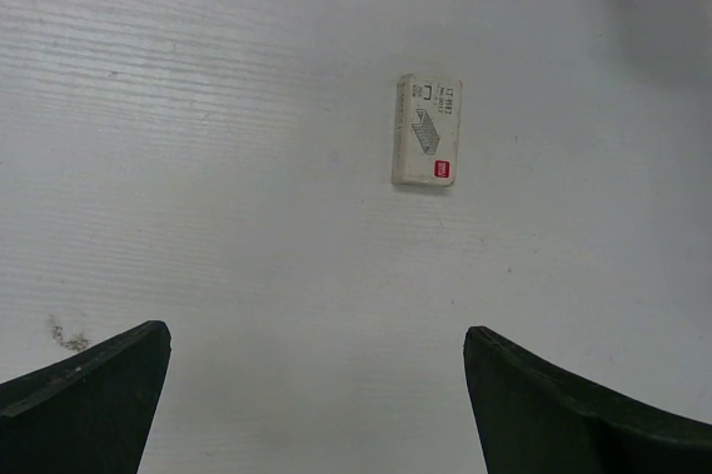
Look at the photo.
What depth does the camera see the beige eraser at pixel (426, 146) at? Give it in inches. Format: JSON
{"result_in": 9.7}

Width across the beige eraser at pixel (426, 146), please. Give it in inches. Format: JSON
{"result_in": 1.3}

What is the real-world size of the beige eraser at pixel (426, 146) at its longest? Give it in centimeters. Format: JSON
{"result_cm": 5.3}

